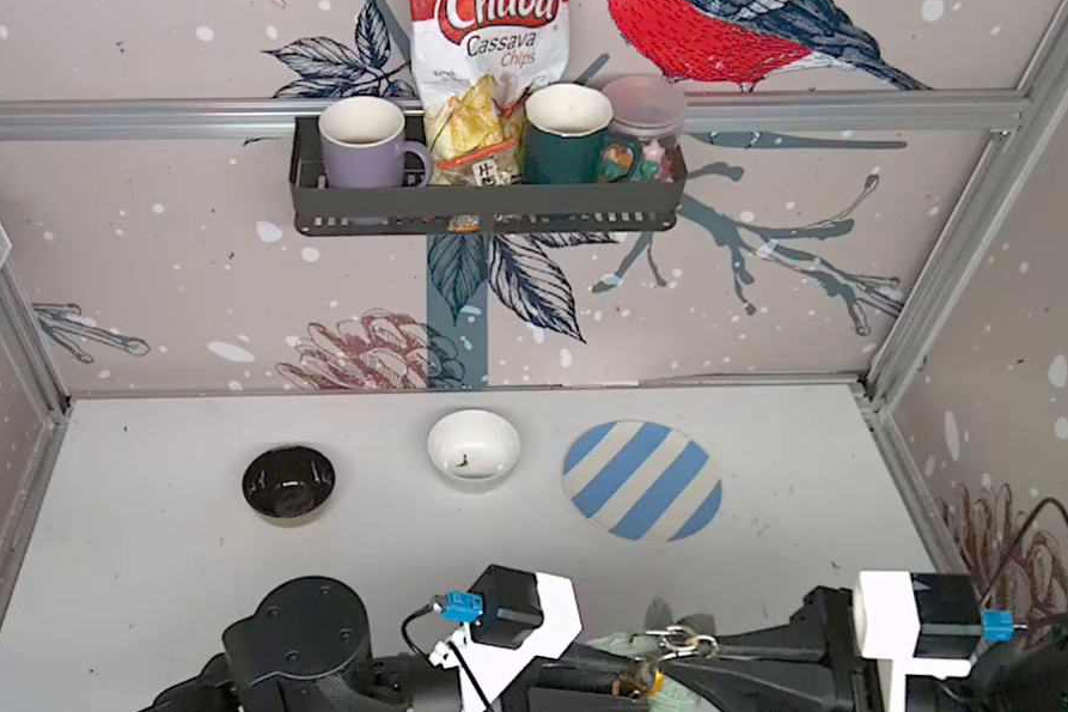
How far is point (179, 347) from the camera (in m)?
1.225
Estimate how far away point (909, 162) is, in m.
1.022
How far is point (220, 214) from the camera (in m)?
1.079
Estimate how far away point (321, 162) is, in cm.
86.0
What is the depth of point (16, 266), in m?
1.107
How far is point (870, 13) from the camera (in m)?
0.899
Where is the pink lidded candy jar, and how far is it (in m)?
(648, 105), 0.862 m
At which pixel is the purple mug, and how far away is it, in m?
(364, 146), 0.821 m
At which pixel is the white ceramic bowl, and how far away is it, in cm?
(474, 450), 113.7 cm
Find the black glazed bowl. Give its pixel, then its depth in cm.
(288, 486), 108.3 cm
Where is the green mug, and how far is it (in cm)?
(567, 139), 80.8 cm
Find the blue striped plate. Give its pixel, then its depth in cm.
(640, 480), 112.9 cm
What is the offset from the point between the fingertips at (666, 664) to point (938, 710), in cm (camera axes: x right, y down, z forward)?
13.5, 1.9, -1.9
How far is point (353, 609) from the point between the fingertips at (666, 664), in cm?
17.4
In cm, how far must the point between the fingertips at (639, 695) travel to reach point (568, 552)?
57.6
